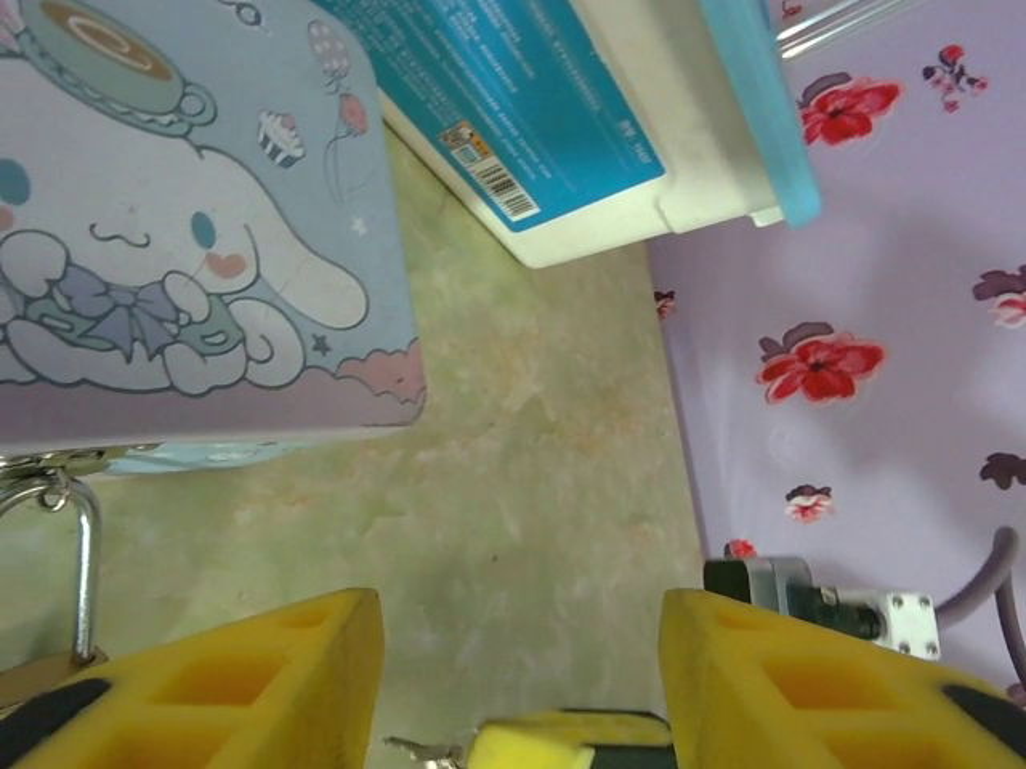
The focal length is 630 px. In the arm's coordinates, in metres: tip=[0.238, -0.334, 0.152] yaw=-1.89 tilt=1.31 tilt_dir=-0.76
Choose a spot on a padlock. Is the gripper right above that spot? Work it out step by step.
Padlock: at (48, 487)
Spot straight below the gripper: (68, 644)
Gap right in the image ≈ -0.032 m
Gap up in the image ≈ 0.022 m
Image right, in the arm's axes = (cos(yaw), sin(yaw)) = (cos(-1.89), sin(-1.89)) = (-0.314, -0.949)
Image up, in the arm's axes = (-sin(yaw), cos(yaw)) = (0.949, -0.314)
Move = gap right · image right + gap up · image up = -0.032 · (-0.314, -0.949) + 0.022 · (0.949, -0.314) = (0.031, 0.023) m
New position = tip + move = (0.238, -0.334) + (0.031, 0.023) = (0.269, -0.311) m
Length of the move = √(0.031² + 0.023²) = 0.039 m
Lined up (within 0.02 m)? 0.039 ≥ 0.02, so no
